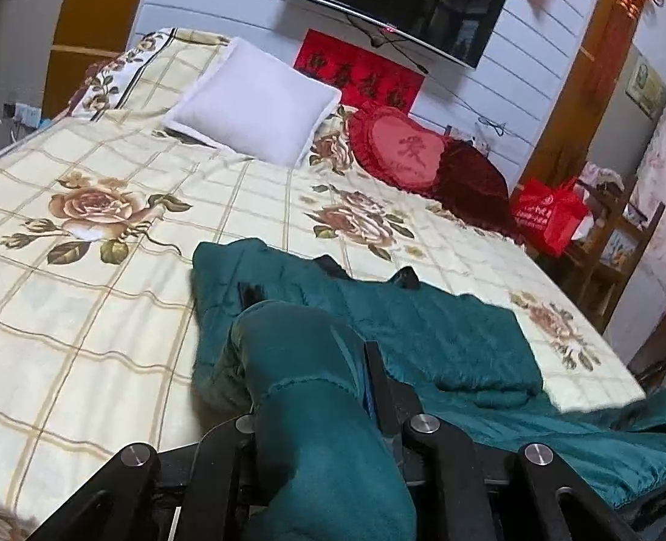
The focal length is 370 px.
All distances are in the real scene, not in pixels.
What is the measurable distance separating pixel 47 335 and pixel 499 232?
1.40m

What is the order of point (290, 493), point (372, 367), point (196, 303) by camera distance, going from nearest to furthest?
point (290, 493) < point (372, 367) < point (196, 303)

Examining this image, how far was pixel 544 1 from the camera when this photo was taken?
111.1 cm

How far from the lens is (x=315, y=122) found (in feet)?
3.38

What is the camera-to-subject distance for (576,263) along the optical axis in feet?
4.36

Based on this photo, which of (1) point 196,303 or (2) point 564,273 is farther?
(2) point 564,273

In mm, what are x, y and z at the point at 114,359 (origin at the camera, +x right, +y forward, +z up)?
(-198, 292, -81)

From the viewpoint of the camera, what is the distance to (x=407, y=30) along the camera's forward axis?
1068mm

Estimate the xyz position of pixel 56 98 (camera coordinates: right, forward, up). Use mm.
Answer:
(-1046, 1015, 643)

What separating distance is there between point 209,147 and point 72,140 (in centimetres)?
37.1

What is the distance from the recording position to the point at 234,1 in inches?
40.02

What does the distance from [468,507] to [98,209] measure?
57.4 centimetres

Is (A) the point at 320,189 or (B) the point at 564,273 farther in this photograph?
(B) the point at 564,273

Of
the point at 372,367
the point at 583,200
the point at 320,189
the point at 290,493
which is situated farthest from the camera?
the point at 583,200

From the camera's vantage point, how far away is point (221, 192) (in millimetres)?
673

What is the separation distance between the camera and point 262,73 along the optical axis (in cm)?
93.9

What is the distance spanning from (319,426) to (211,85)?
3.306ft

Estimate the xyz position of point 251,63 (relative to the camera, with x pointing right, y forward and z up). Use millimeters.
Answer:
(-233, 932, 588)

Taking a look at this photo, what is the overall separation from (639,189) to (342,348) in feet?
6.70

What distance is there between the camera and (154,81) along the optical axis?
2.873 ft

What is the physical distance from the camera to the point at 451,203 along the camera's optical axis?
132.8cm

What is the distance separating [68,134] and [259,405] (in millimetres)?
763
